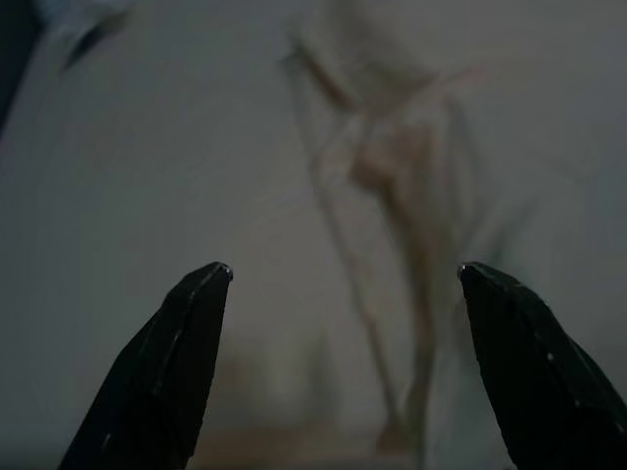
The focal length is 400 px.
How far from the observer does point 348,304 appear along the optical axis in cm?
25.0

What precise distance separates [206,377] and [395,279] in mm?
178

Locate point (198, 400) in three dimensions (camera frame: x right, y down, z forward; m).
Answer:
(-0.025, 0.036, 0.086)

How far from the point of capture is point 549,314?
0.082 meters

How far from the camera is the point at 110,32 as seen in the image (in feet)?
1.598

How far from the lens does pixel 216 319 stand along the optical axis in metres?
0.101

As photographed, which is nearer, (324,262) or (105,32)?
(324,262)

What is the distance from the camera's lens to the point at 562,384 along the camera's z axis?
0.068m

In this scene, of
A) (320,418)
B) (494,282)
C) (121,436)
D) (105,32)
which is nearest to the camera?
(121,436)

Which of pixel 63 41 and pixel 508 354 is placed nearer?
pixel 508 354

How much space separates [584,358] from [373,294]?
18.0 centimetres

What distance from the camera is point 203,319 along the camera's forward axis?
3.55 inches

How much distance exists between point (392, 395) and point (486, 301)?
14.1 cm

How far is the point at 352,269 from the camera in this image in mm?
262

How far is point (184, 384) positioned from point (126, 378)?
12 mm

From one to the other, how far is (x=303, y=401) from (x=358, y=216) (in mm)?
126

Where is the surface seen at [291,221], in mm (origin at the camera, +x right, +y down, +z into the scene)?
(-16, -10, 290)

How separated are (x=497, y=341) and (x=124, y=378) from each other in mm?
76

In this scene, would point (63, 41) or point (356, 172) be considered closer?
point (356, 172)

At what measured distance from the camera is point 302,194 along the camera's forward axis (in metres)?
0.300

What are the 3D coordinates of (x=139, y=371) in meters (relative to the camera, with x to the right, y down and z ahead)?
(-0.030, 0.024, 0.069)

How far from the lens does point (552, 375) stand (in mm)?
69

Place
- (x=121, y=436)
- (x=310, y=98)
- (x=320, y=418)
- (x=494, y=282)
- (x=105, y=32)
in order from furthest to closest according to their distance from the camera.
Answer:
(x=105, y=32)
(x=310, y=98)
(x=320, y=418)
(x=494, y=282)
(x=121, y=436)
